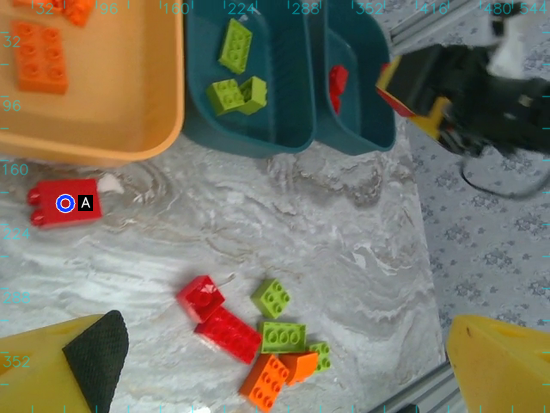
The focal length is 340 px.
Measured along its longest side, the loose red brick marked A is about 5.2cm.
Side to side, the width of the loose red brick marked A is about 3.3cm.
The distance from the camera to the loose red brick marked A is 24.5cm.
